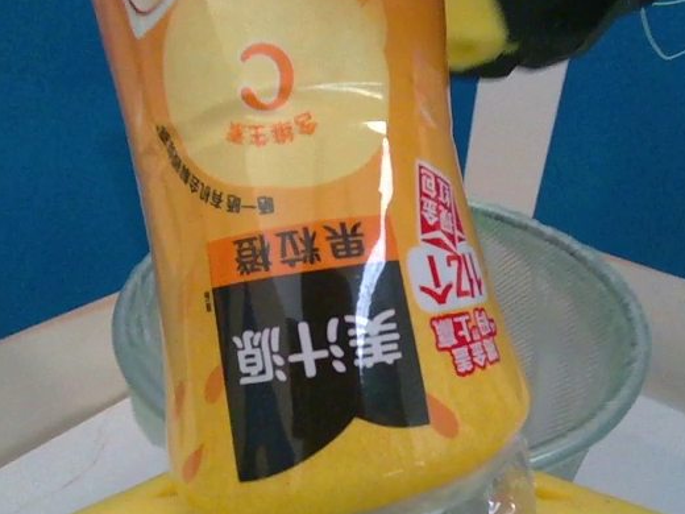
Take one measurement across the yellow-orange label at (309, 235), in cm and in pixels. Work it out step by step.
Real size ≈ 4.1 cm
Endpoints: (156, 262), (466, 209)
Size in pixels = √((466 − 156)² + (262 − 209)²) = 314 px
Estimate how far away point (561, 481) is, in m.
0.083
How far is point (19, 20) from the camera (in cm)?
38.7
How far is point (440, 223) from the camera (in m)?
0.064
